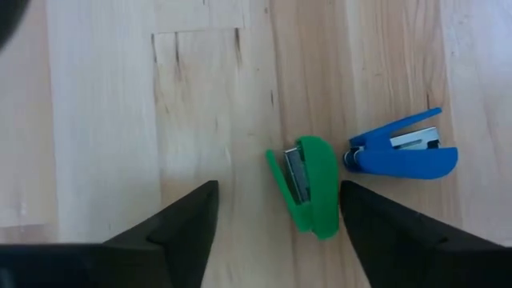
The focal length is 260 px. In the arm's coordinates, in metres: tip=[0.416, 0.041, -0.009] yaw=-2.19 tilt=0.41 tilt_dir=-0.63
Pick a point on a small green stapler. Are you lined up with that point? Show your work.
Small green stapler: pixel (308, 186)
Going straight down, the gripper lands at: (281, 191)
Error right in the image ≈ 0.010 m
Error up in the image ≈ 0.003 m
Image right, in the arm's axes = (cos(yaw), sin(yaw)) = (cos(-2.19), sin(-2.19)) = (-0.580, -0.814)
Image up, in the arm's axes = (-sin(yaw), cos(yaw)) = (0.814, -0.580)
Move = error right · image right + error up · image up = 0.010 · (-0.580, -0.814) + 0.003 · (0.814, -0.580) = (-0.003, -0.010) m
Goal = tip + move = (0.416, 0.041) + (-0.003, -0.010) = (0.413, 0.031) m
Length of the move = √((-0.003)² + (-0.010)²) = 0.010 m
Lined up (within 0.02 m)? 0.010 < 0.02, so yes
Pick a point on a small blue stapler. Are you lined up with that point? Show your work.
Small blue stapler: pixel (404, 152)
Going straight down, the gripper lands at: (281, 191)
Error right in the image ≈ 0.046 m
Error up in the image ≈ 0.016 m
Image right, in the arm's axes = (cos(yaw), sin(yaw)) = (cos(-2.19), sin(-2.19)) = (-0.580, -0.814)
Image up, in the arm's axes = (-sin(yaw), cos(yaw)) = (0.814, -0.580)
Move = error right · image right + error up · image up = 0.046 · (-0.580, -0.814) + 0.016 · (0.814, -0.580) = (-0.014, -0.047) m
Goal = tip + move = (0.416, 0.041) + (-0.014, -0.047) = (0.402, -0.006) m
Length of the move = √((-0.014)² + (-0.047)²) = 0.049 m
Lined up (within 0.02 m)? 0.049 ≥ 0.02, so no
